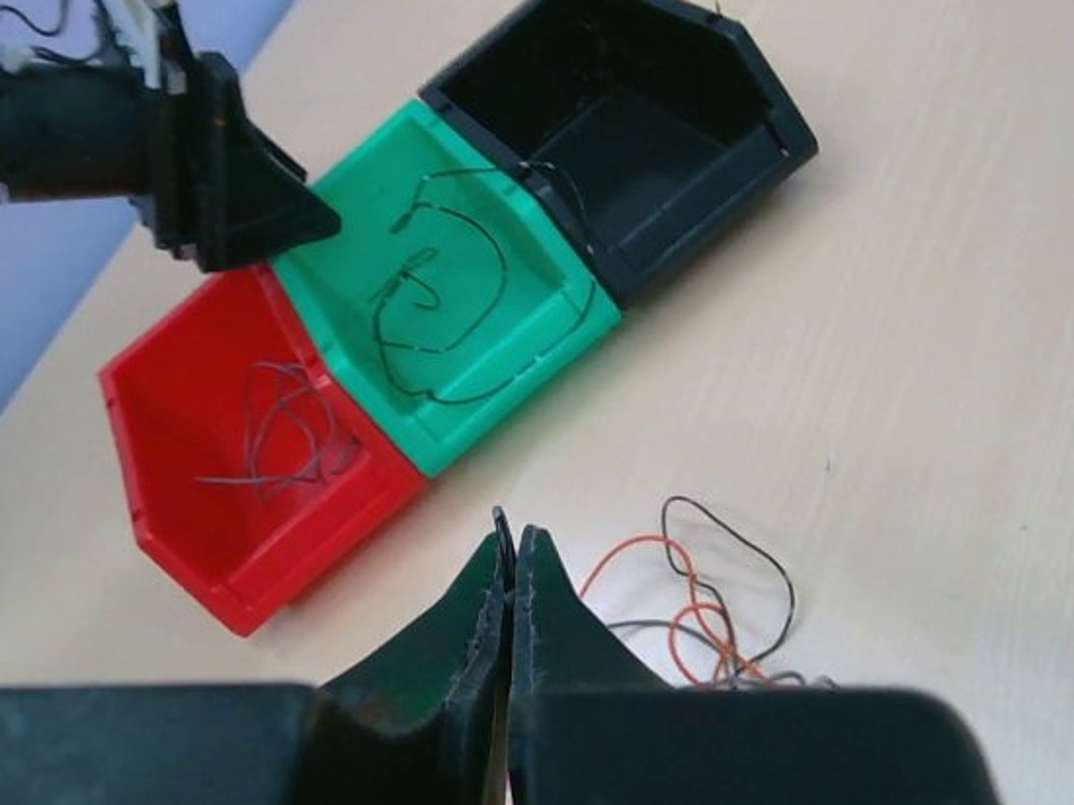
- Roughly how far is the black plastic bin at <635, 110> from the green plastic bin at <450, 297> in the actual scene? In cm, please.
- That's roughly 15.6 centimetres.
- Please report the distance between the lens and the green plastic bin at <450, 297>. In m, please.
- 0.450 metres.
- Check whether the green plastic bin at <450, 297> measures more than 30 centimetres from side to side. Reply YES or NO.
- NO
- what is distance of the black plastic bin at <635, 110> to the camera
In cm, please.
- It's about 45.4 centimetres away.
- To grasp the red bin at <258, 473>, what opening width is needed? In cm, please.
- I'd estimate 11.7 centimetres.
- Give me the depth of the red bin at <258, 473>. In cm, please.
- About 45.0 centimetres from the camera.
